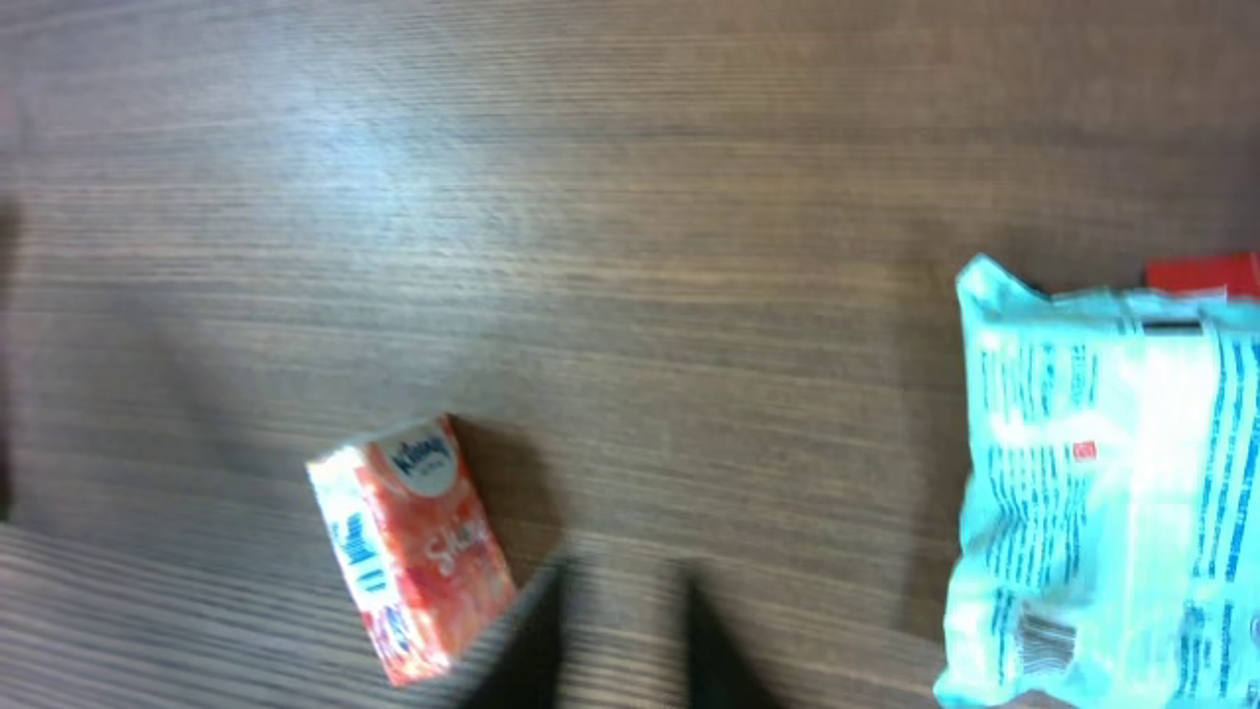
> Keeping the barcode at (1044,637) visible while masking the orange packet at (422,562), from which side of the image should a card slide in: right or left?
left
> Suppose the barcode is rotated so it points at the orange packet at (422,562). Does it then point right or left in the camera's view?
left
